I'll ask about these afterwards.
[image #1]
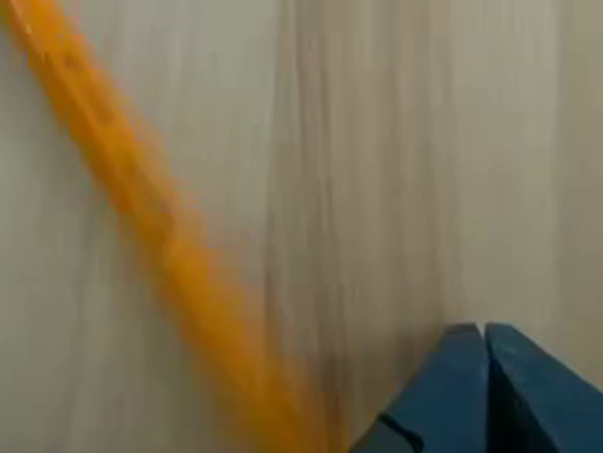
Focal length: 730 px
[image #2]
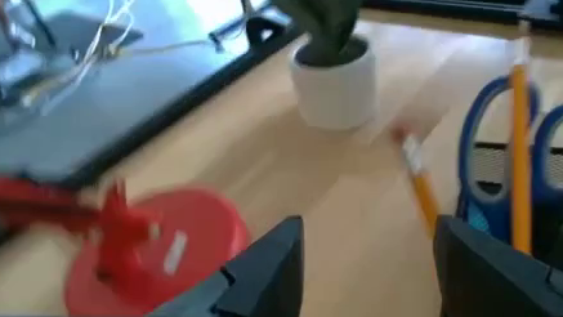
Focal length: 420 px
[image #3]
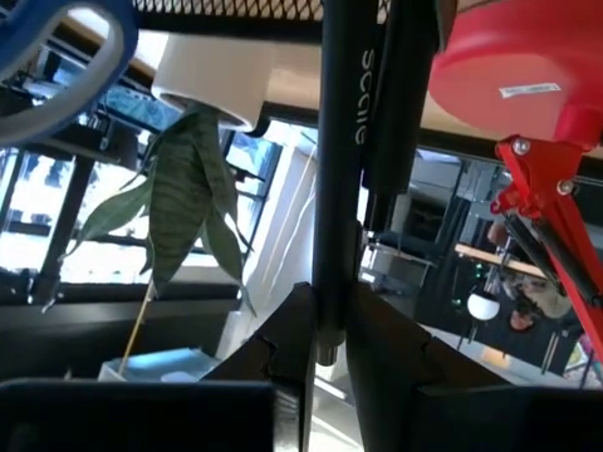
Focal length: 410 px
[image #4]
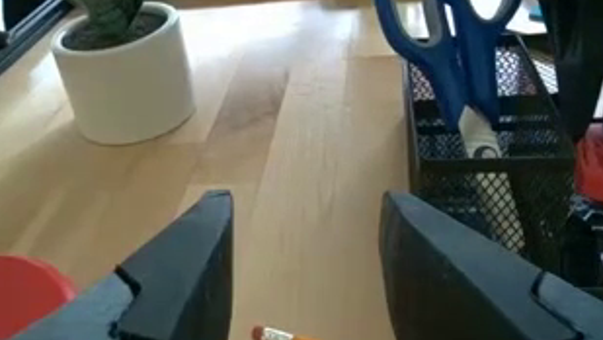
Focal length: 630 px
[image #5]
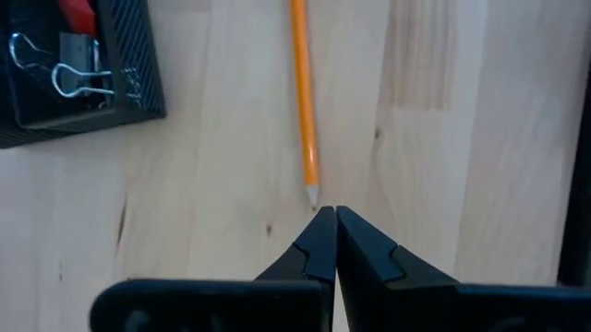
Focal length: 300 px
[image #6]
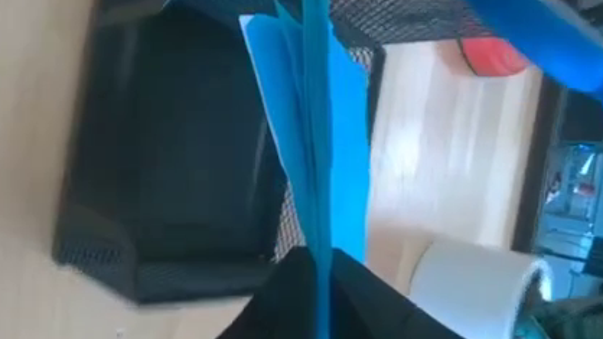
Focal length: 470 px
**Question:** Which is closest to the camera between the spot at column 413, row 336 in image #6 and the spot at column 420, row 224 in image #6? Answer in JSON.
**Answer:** {"estimate": "spot at column 413, row 336 in image #6"}

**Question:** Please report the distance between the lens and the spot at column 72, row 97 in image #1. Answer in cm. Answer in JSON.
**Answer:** {"estimate_cm": 10.5}

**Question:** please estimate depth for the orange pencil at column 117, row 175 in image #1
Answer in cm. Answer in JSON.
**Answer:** {"estimate_cm": 10.5}

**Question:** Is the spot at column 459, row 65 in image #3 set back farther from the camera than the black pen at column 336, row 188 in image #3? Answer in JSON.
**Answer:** {"estimate": true}

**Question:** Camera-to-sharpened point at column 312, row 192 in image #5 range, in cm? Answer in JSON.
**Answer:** {"estimate_cm": 15.9}

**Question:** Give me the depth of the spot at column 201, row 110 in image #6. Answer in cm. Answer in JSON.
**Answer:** {"estimate_cm": 19.3}

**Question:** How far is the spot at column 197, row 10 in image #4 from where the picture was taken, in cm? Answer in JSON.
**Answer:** {"estimate_cm": 67.0}

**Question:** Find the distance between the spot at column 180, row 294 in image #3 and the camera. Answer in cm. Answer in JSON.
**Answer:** {"estimate_cm": 426.9}

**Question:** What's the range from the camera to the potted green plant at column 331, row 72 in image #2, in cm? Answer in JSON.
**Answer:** {"estimate_cm": 42.0}

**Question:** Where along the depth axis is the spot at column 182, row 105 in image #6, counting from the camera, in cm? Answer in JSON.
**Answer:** {"estimate_cm": 18.6}

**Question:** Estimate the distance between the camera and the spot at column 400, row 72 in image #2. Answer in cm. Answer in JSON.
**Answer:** {"estimate_cm": 54.0}

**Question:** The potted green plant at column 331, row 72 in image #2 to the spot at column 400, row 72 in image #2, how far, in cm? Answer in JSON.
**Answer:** {"estimate_cm": 16.2}

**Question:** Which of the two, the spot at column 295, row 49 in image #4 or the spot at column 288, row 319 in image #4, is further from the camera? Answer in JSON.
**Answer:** {"estimate": "spot at column 295, row 49 in image #4"}

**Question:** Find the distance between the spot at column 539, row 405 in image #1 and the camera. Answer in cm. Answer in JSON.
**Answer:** {"estimate_cm": 7.3}

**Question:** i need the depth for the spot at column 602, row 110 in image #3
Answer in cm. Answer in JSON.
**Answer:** {"estimate_cm": 23.9}

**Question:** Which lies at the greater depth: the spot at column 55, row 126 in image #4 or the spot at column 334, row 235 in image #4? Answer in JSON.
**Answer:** {"estimate": "spot at column 55, row 126 in image #4"}

